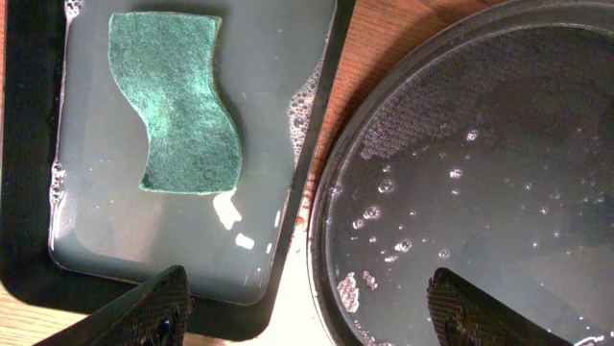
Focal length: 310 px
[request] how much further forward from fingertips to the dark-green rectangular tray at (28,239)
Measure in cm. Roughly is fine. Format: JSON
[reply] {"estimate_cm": 11}
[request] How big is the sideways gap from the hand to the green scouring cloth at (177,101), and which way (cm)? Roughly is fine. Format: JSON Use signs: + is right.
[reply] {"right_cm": -8}
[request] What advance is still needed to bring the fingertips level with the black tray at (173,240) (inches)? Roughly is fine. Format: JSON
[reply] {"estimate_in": 5}
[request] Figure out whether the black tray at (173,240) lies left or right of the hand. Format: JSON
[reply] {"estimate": "left"}
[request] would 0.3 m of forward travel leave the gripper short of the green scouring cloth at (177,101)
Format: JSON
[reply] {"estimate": false}
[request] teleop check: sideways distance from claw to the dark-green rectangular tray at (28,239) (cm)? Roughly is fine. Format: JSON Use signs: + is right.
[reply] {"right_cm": -20}
